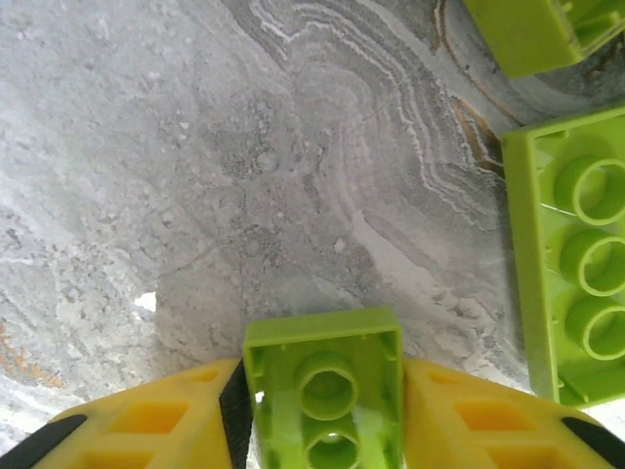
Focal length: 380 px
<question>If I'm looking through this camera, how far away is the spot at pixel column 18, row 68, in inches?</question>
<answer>2.8 inches or so.</answer>
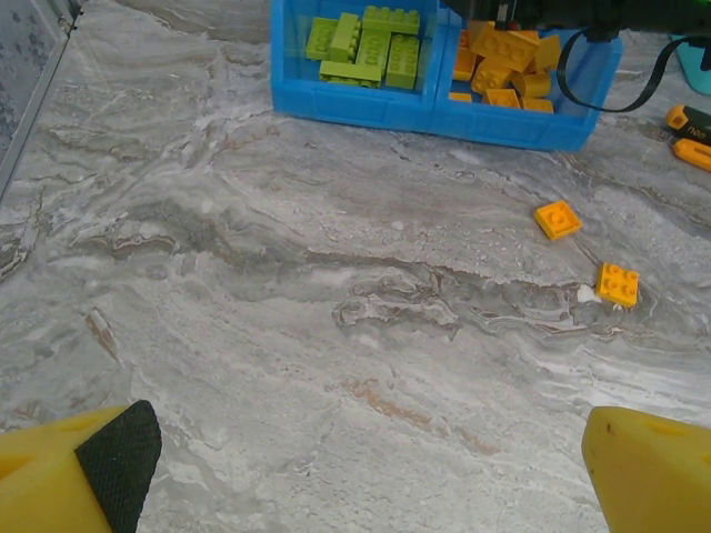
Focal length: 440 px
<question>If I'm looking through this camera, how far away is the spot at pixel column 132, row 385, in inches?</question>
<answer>12.7 inches or so.</answer>
